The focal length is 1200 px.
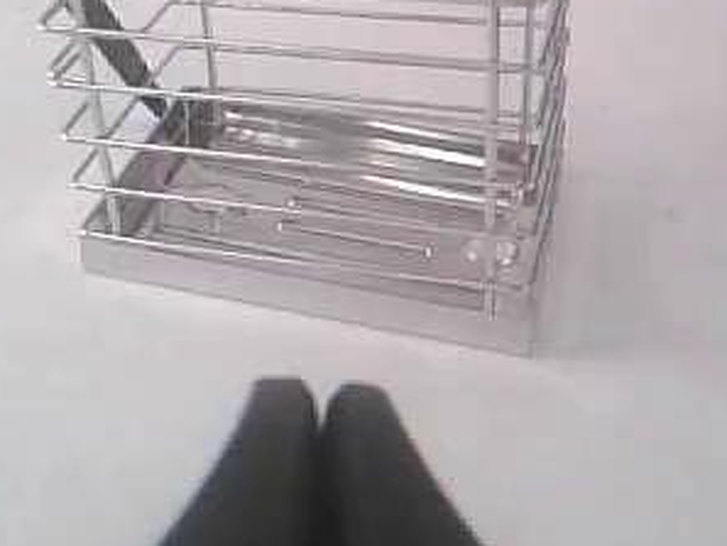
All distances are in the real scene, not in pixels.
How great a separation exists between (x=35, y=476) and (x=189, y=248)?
9.7 centimetres

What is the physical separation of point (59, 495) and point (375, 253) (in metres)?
0.131

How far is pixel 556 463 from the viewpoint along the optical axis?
0.343m

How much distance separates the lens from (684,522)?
0.325 m

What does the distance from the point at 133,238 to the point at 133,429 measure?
0.265 feet

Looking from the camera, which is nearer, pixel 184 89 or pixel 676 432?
pixel 676 432

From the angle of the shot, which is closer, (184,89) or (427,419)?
(427,419)

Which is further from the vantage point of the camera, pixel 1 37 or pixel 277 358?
pixel 1 37

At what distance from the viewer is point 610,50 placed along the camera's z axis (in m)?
0.539

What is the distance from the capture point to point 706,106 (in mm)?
497

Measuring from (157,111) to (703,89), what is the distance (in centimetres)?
22.8

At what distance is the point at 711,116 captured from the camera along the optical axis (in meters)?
0.491

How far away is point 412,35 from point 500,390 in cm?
24.2

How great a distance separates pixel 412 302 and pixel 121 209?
10.9 centimetres

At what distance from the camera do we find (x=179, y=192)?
42.9 cm

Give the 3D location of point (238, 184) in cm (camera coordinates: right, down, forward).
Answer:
(-4.6, -3.2, 43.7)

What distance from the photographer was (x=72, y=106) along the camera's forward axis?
0.503 metres

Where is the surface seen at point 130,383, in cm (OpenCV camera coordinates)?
(-7.1, 3.3, 37.1)

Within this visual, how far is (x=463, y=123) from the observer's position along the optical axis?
0.466 metres

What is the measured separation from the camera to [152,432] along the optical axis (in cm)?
35.4

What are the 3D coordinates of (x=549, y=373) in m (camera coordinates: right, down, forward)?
(0.056, 0.030, 0.371)
